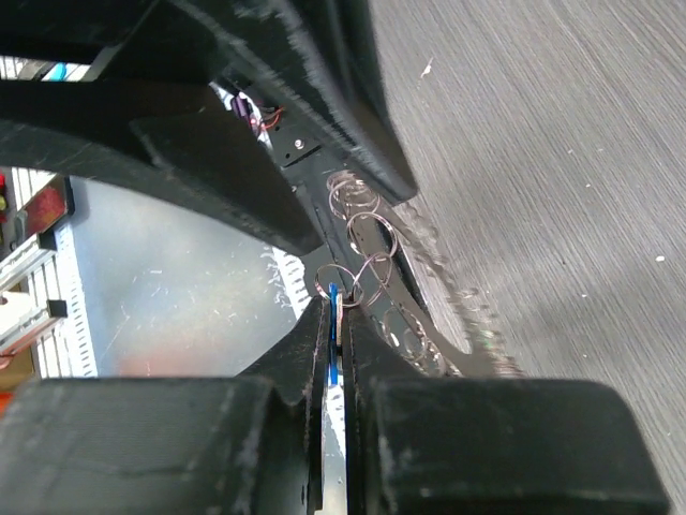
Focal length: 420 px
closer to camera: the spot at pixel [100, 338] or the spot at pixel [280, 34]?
I'd say the spot at pixel [280, 34].
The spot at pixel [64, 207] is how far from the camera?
It's roughly 647 millimetres from the lens.
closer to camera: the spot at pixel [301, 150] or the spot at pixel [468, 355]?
the spot at pixel [468, 355]
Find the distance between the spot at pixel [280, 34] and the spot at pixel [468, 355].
I'd say 346 millimetres.
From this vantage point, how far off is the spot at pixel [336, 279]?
Depth: 452 millimetres.
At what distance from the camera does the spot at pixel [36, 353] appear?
It's roughly 663 millimetres from the lens.
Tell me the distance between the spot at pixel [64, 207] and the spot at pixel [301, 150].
Straight line: 422 millimetres.
